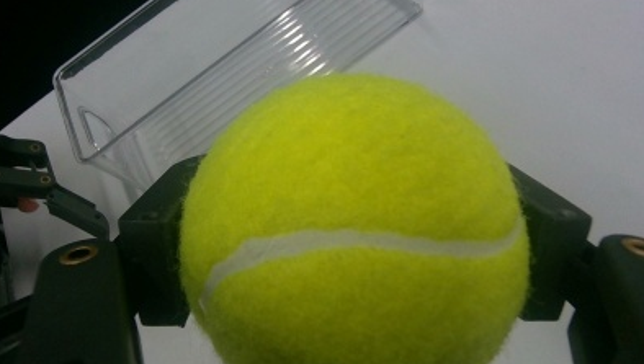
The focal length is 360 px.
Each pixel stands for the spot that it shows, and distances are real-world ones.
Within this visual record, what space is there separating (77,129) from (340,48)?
197 mm

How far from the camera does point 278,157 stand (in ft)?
0.20

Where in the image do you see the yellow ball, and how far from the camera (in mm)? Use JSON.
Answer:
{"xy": [355, 234], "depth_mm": 56}

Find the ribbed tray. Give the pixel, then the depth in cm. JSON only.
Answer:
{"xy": [236, 66], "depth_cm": 30.5}

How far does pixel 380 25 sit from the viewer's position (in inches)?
11.02

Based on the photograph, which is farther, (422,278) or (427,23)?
(427,23)

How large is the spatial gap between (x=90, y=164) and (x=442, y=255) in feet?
0.72

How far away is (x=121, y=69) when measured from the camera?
350 mm

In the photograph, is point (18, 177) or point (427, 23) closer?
point (18, 177)

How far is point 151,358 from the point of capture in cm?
22.2

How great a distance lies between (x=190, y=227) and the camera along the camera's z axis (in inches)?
2.66

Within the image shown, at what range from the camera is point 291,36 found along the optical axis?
0.987 ft

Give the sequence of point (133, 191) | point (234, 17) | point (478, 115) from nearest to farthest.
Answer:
point (478, 115), point (133, 191), point (234, 17)

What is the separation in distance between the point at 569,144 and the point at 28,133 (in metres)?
0.46

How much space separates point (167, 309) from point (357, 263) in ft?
0.15

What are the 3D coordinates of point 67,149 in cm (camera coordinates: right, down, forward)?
(-23.8, -3.1, 32.3)

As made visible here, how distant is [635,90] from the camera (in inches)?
8.25

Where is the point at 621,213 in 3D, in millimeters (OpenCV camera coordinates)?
(154, 16, 186)

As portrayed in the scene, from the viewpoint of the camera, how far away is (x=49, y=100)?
0.36 m
